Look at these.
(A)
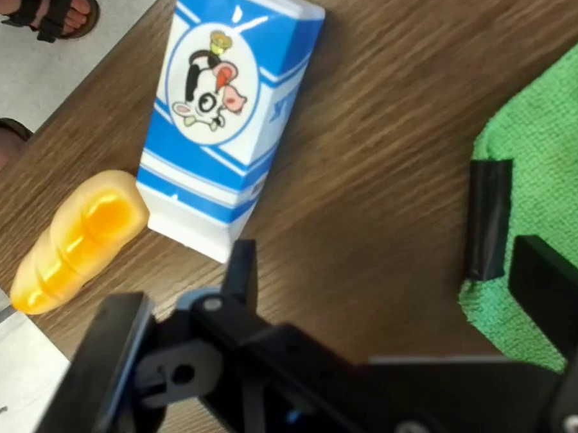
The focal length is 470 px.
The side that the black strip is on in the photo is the right.
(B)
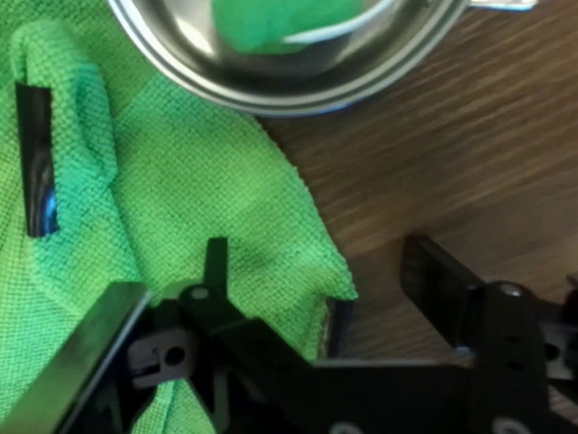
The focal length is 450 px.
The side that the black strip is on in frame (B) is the left.
